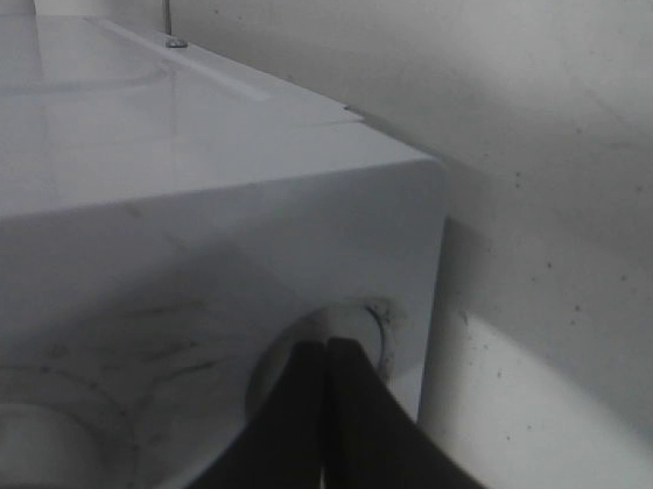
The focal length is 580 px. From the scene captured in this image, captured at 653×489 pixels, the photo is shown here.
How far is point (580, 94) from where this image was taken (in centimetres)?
11.2

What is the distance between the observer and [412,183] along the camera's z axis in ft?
0.377

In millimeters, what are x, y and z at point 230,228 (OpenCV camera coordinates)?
(-16, -3, 96)

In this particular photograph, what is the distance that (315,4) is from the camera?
0.186 metres

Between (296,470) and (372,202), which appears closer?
(296,470)

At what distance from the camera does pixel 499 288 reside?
0.137 meters

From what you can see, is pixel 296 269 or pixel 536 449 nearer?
pixel 296 269

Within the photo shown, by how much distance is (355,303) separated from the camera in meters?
0.118

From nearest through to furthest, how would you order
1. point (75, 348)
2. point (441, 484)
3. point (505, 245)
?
point (441, 484)
point (75, 348)
point (505, 245)

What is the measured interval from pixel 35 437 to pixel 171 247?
3.3 centimetres

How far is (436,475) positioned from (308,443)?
18 millimetres

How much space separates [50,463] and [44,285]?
2.5 centimetres

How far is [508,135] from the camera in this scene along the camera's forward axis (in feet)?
0.419

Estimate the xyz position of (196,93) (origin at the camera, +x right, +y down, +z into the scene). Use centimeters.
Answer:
(-3.5, -4.1, 15.5)

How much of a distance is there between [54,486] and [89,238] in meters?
0.034

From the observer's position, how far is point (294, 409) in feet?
0.291

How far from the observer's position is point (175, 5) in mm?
301

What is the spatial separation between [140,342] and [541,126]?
0.088m

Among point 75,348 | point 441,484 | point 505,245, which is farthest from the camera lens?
point 505,245

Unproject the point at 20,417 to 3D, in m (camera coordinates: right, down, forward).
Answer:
(-0.044, 0.025, 0.085)

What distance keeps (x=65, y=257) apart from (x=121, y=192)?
0.041 feet

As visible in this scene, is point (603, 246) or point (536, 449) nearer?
point (603, 246)

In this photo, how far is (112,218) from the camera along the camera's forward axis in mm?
85
